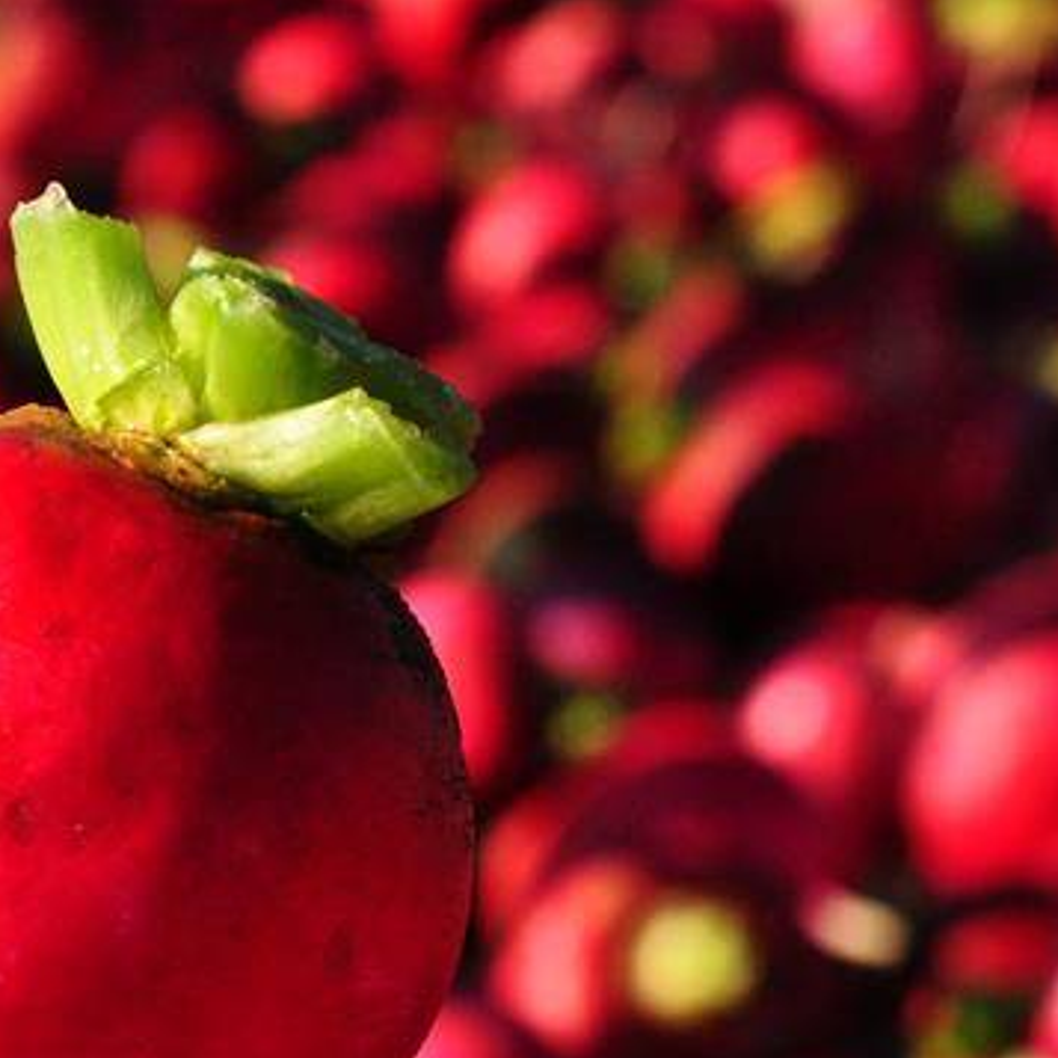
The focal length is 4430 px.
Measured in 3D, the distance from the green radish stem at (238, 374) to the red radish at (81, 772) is 3.6 centimetres.
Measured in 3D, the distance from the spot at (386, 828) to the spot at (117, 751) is 2.4 centimetres.
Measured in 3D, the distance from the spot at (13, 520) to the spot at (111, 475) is 0.9 centimetres.
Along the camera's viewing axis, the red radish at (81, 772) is 36.3 centimetres out.
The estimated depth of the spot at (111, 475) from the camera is 36.8 centimetres.
